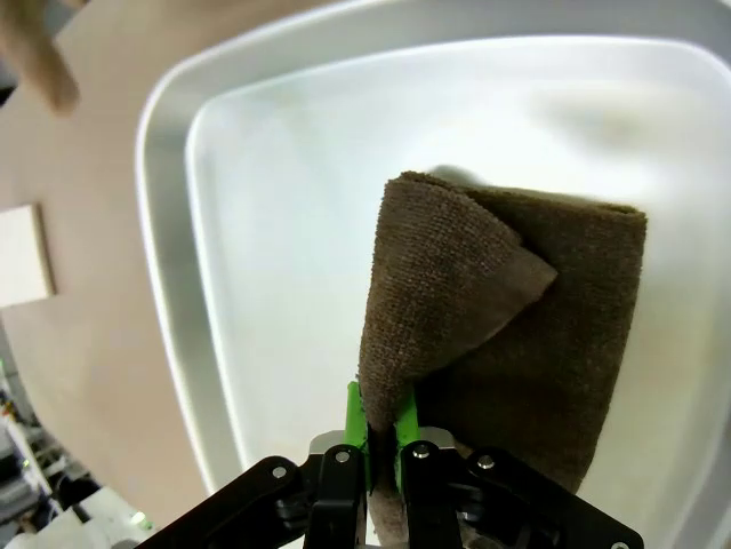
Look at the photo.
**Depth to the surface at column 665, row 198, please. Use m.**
about 0.113m

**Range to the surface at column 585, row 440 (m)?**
about 0.131m

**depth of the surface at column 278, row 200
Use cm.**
about 18.9cm

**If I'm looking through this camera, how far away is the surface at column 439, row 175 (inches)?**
about 5.9in

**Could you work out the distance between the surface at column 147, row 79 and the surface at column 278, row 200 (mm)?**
about 137mm

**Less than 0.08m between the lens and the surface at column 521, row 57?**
no

